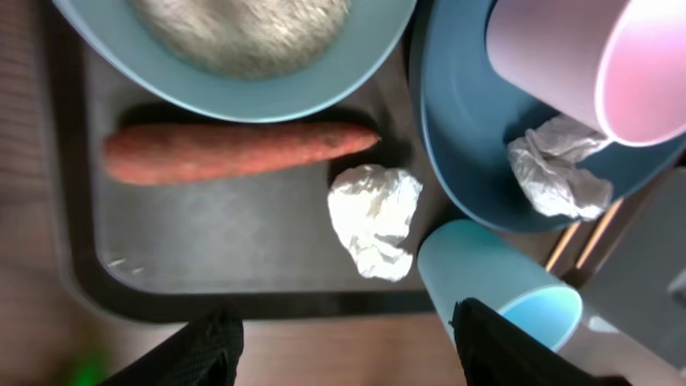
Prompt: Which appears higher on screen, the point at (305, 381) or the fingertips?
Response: The fingertips

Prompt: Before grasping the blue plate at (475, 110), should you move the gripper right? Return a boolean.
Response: True

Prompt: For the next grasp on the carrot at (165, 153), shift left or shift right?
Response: left

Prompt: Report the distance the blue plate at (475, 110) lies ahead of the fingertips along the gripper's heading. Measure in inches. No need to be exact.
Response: 6

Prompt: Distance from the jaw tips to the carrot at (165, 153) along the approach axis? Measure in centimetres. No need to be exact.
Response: 7

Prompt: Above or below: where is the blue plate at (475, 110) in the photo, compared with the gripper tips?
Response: Above

